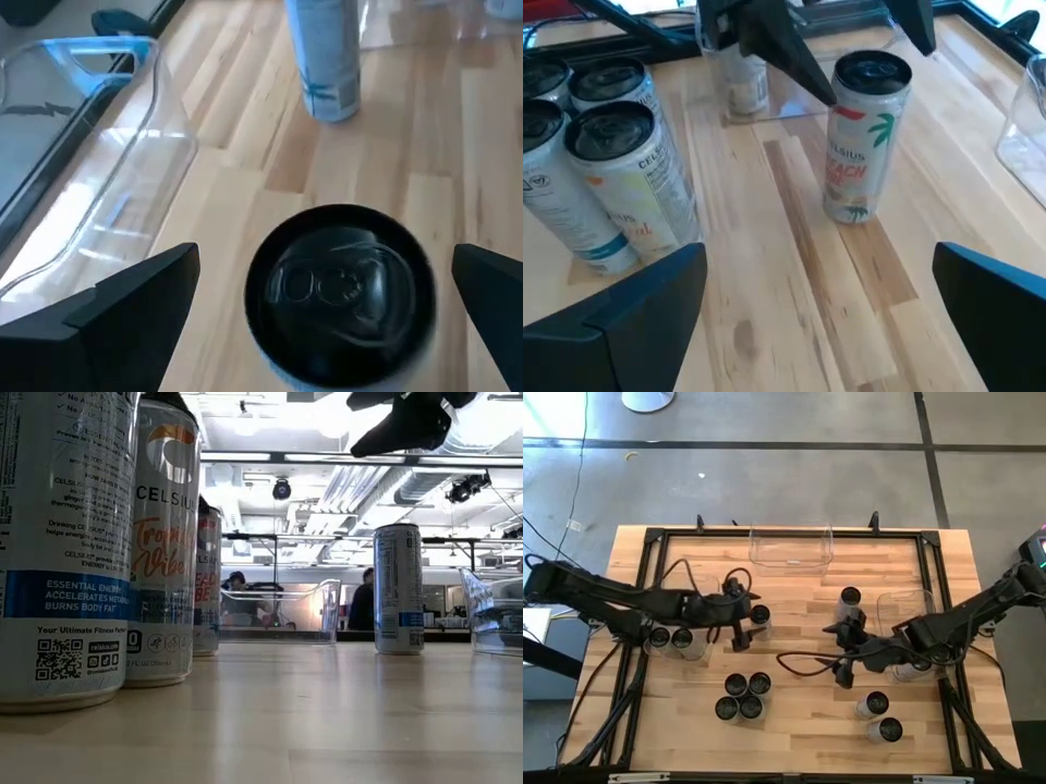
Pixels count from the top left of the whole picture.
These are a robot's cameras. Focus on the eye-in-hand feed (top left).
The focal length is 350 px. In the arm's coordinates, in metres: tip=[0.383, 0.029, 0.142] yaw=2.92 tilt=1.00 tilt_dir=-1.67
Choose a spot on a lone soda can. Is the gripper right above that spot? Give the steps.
Lone soda can: at (341, 285)
Going straight down, the gripper lands at: (331, 260)
Gap right in the picture: about 0.003 m
Gap up in the picture: about -0.010 m
Picture right, in the arm's axes = (cos(yaw), sin(yaw)) = (cos(2.92), sin(2.92)) = (-0.976, 0.220)
Picture up, in the arm's axes = (-sin(yaw), cos(yaw)) = (-0.220, -0.976)
Move = gap right * picture right + gap up * picture up = 0.003 * (-0.976, 0.220) + (-0.010) * (-0.220, -0.976) = (-0.001, 0.010) m
Goal = tip + move = (0.383, 0.029) + (-0.001, 0.010) = (0.382, 0.039) m
Length of the move = sqrt((-0.001)^2 + 0.010^2) = 0.010 m
Lined up (within 0.02 m)? 0.010 < 0.02, so yes
